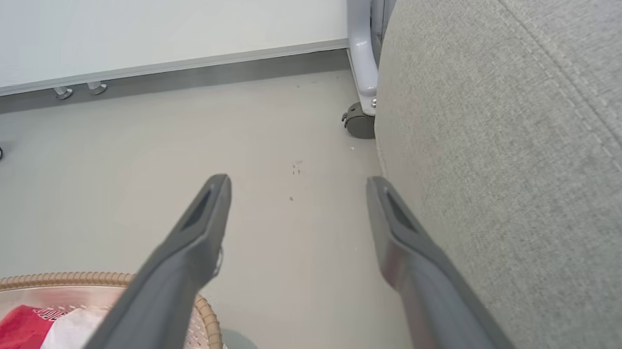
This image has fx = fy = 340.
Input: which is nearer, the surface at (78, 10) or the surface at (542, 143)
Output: The surface at (542, 143)
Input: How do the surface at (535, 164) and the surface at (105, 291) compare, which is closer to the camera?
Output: The surface at (535, 164)
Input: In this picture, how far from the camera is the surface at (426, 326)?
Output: About 7.0 centimeters
